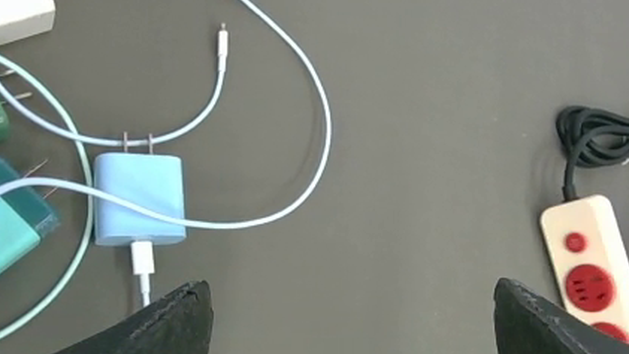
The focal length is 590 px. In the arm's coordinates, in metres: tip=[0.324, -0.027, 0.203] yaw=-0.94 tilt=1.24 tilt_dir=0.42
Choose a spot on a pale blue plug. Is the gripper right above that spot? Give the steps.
Pale blue plug: at (145, 179)
Spot straight below the gripper: (171, 349)
Error right in the picture ≈ -0.027 m
Error up in the picture ≈ 0.079 m
Picture right, in the arm's axes = (cos(yaw), sin(yaw)) = (cos(-0.94), sin(-0.94)) = (0.590, -0.808)
Picture up, in the arm's axes = (-sin(yaw), cos(yaw)) = (0.808, 0.590)
Move = error right × picture right + error up × picture up = -0.027 × (0.590, -0.808) + 0.079 × (0.808, 0.590) = (0.048, 0.068) m
New position = tip + move = (0.324, -0.027) + (0.048, 0.068) = (0.372, 0.041) m
Distance to move = √(0.048² + 0.068²) = 0.083 m
Lined up (within 0.02 m)? 0.083 ≥ 0.02, so no
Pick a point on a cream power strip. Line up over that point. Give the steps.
Cream power strip: at (580, 229)
Spot straight below the gripper: (171, 349)
Error right in the picture ≈ 0.289 m
Error up in the picture ≈ 0.101 m
Picture right, in the arm's axes = (cos(yaw), sin(yaw)) = (cos(-0.94), sin(-0.94)) = (0.590, -0.808)
Picture up, in the arm's axes = (-sin(yaw), cos(yaw)) = (0.808, 0.590)
Move = error right × picture right + error up × picture up = 0.289 × (0.590, -0.808) + 0.101 × (0.808, 0.590) = (0.252, -0.174) m
New position = tip + move = (0.324, -0.027) + (0.252, -0.174) = (0.576, -0.201) m
Distance to move = √(0.252² + (-0.174)²) = 0.306 m
Lined up before the move (within 0.02 m)? 0.306 ≥ 0.02, so no
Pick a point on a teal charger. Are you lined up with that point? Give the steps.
Teal charger: at (12, 224)
Spot straight below the gripper: (171, 349)
Error right in the picture ≈ -0.082 m
Error up in the picture ≈ 0.047 m
Picture right, in the arm's axes = (cos(yaw), sin(yaw)) = (cos(-0.94), sin(-0.94)) = (0.590, -0.808)
Picture up, in the arm's axes = (-sin(yaw), cos(yaw)) = (0.808, 0.590)
Move = error right × picture right + error up × picture up = -0.082 × (0.590, -0.808) + 0.047 × (0.808, 0.590) = (-0.010, 0.094) m
New position = tip + move = (0.324, -0.027) + (-0.010, 0.094) = (0.314, 0.067) m
Distance to move = √((-0.010)² + 0.094²) = 0.095 m
Lined up (within 0.02 m)? 0.095 ≥ 0.02, so no
